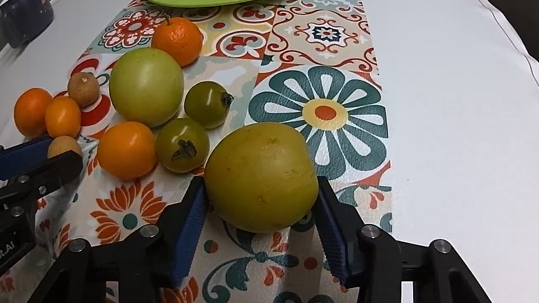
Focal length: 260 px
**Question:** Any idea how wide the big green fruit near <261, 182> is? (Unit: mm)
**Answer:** 44 millimetres

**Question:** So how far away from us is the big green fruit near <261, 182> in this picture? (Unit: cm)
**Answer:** 9.1 centimetres

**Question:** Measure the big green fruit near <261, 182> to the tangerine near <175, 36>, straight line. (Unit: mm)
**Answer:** 132 millimetres

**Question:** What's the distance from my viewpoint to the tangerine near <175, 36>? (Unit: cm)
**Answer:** 17.4 centimetres

